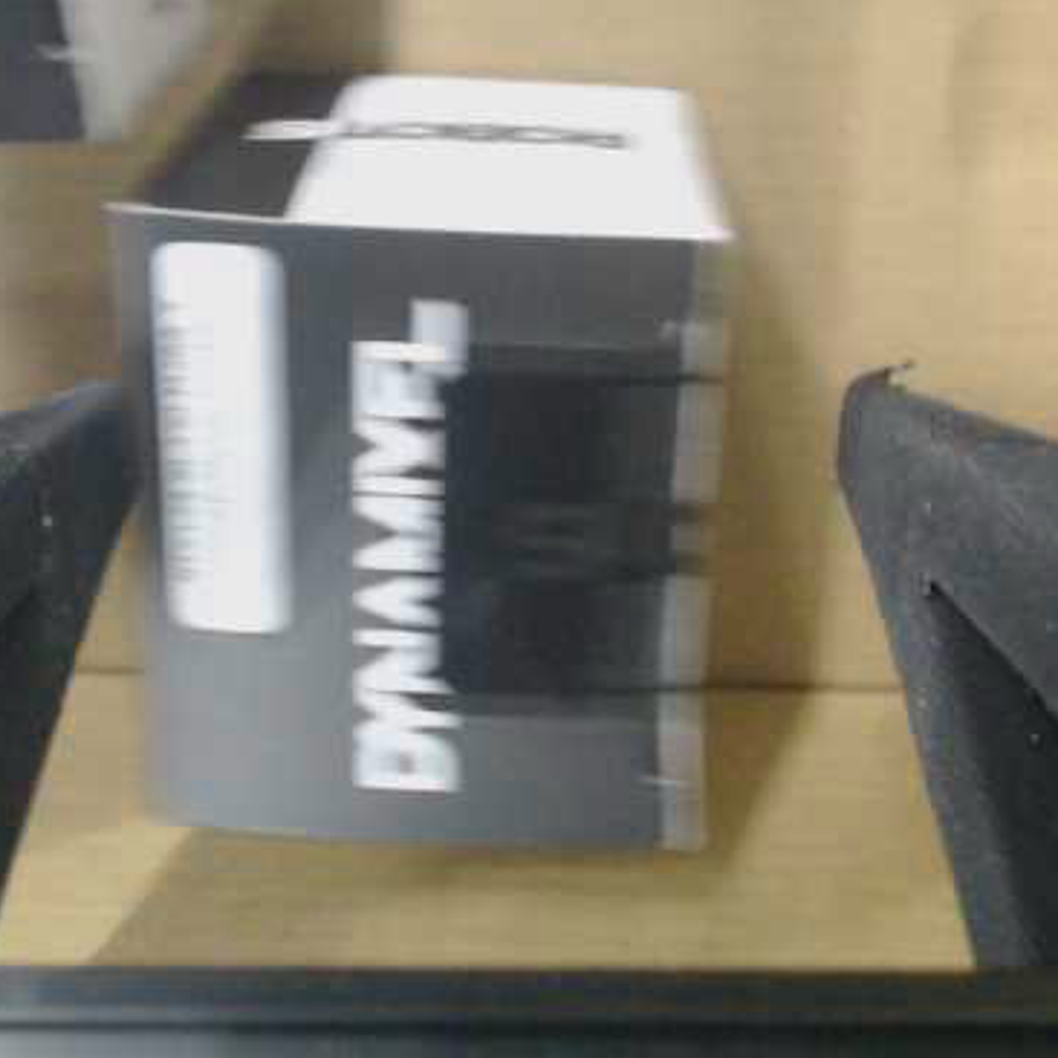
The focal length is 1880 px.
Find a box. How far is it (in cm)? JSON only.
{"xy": [432, 466], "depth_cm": 16.0}
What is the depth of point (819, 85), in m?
0.194
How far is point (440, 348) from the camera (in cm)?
15.4
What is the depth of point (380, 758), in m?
0.176
